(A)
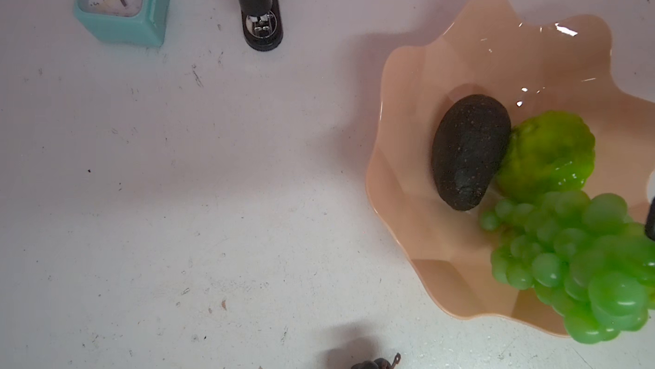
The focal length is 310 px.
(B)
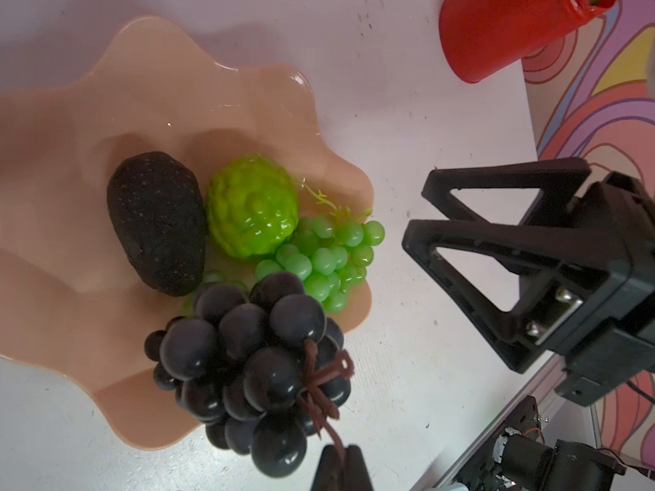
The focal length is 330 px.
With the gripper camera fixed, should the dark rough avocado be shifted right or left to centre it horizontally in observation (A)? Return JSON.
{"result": "left"}
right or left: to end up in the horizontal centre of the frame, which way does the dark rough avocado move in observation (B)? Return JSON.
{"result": "right"}
